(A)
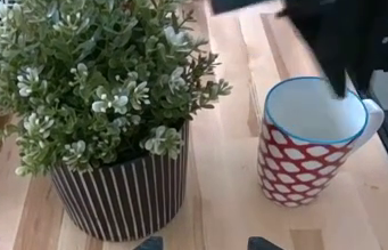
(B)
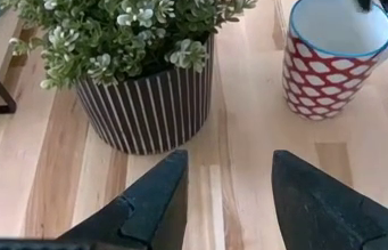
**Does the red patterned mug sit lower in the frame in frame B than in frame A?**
no

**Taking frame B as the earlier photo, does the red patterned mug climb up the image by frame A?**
no

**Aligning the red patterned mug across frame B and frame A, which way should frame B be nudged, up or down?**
down

